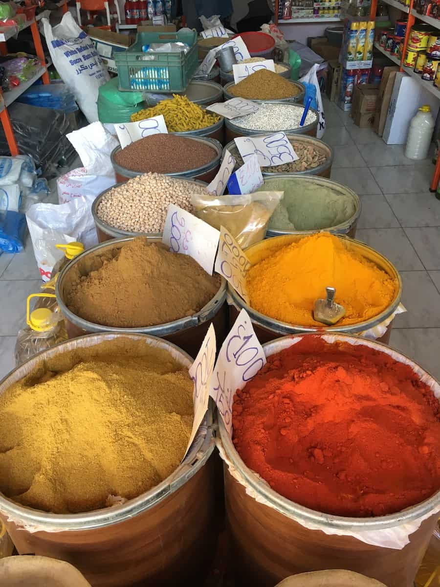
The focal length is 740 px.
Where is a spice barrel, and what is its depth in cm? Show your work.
Position in the image: (284, 328)
Opposite edges: (231, 296), (401, 290)
Size in pixels = sqrt((401 - 231)**2 + (296 - 290)**2) = 170 px
True size ~ 40.3 cm
Depth = focal length * true size / size in pixels = 740 * 40.3 / 170 = 175.4 cm
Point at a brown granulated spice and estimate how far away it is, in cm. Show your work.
Position in the image: (138, 285)
Opposite edges: (64, 289), (219, 282)
Size in pixels = sqrt((219 - 64)**2 + (289 - 282)**2) = 155 px
True size ~ 36.8 cm
Depth = focal length * true size / size in pixels = 740 * 36.8 / 155 = 175.7 cm
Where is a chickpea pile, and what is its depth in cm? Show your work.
Position in the image: (145, 202)
Opposite edges: (99, 215), (203, 186)
Size in pixels = sqrt((203 - 99)**2 + (215 - 186)**2) = 108 px
True size ~ 30.8 cm
Depth = focal length * true size / size in pixels = 740 * 30.8 / 108 = 211.0 cm
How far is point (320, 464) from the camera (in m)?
1.403
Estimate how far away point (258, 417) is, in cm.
146.3
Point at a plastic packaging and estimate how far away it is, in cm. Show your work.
Position in the image: (239, 214)
Opposite edges: (196, 210), (270, 216)
Size in pixels = sqrt((270 - 196)**2 + (216 - 210)**2) = 74 px
True size ~ 20.2 cm
Depth = focal length * true size / size in pixels = 740 * 20.2 / 74 = 202.0 cm
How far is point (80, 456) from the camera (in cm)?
139.9
